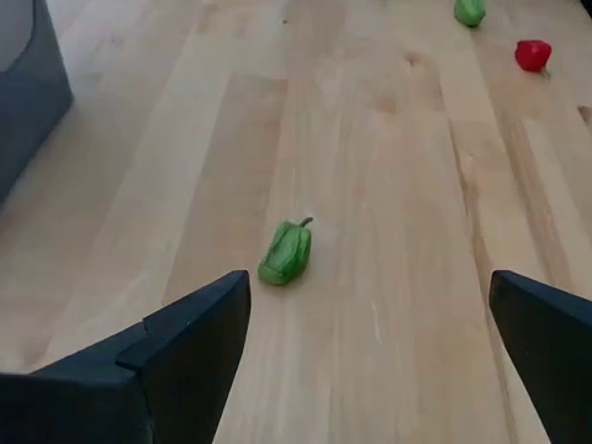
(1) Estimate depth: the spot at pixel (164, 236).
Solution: 0.245 m.
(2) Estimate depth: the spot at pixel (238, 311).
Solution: 0.099 m.
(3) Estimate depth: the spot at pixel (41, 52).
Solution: 0.257 m.
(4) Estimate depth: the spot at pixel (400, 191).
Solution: 0.281 m.
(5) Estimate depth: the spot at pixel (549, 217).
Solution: 0.279 m.
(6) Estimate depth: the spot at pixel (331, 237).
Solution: 0.254 m.
